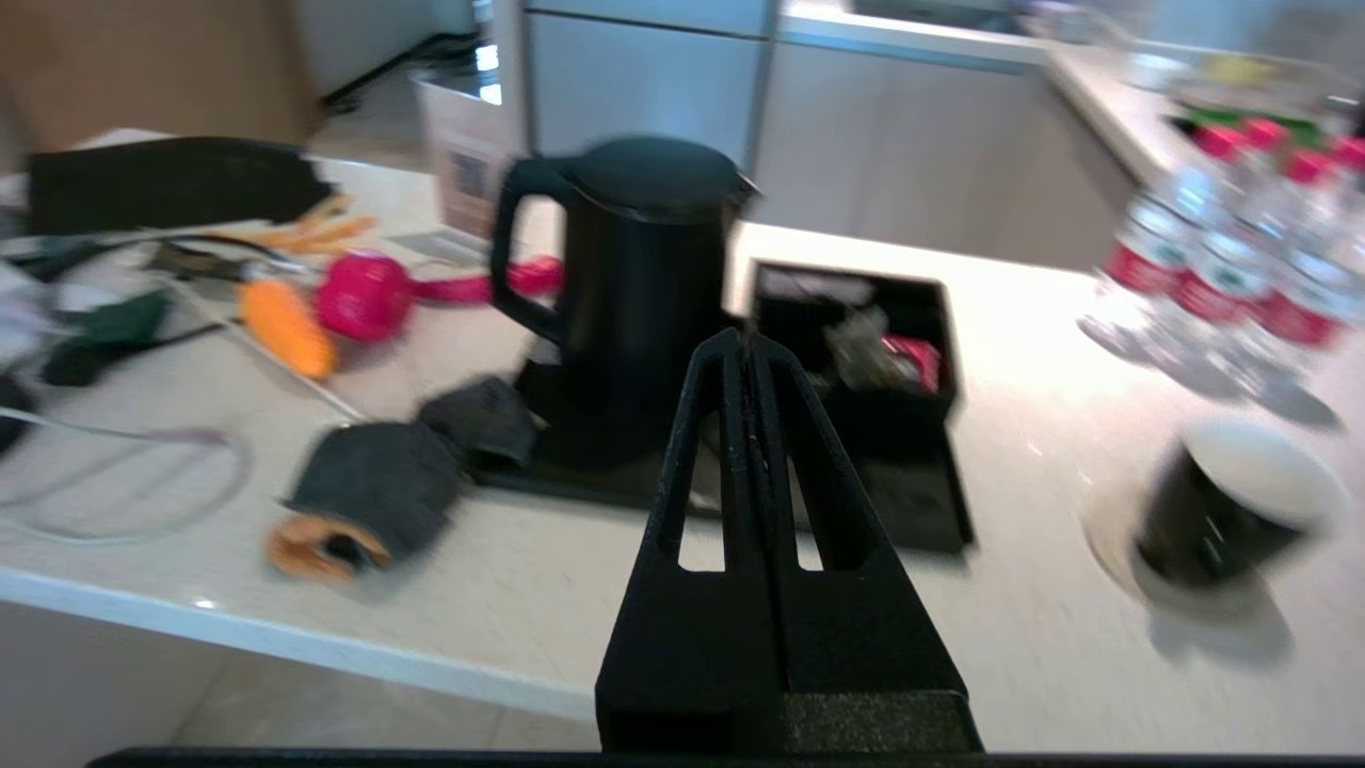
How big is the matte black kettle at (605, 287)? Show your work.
True size ≈ 21.0 cm
Edges: (578, 406), (640, 137)
Size in the image = √((640 - 578)² + (406 - 137)²) = 276 px
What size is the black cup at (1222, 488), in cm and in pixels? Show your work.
True size ≈ 9.4 cm
Edges: (1188, 429), (1265, 560)
Size in the image = √((1265 - 1188)² + (560 - 429)²) = 152 px
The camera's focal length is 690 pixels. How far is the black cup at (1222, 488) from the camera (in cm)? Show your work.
Depth = focal length · true size / size in the image = 690 · 9.4 / 152 = 42.7 cm
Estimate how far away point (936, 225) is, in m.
2.039
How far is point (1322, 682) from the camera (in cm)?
43.2
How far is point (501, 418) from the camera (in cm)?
50.3
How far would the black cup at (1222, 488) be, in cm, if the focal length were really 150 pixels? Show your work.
Depth = focal length · true size / size in the image = 150 · 9.4 / 152 = 9.3 cm
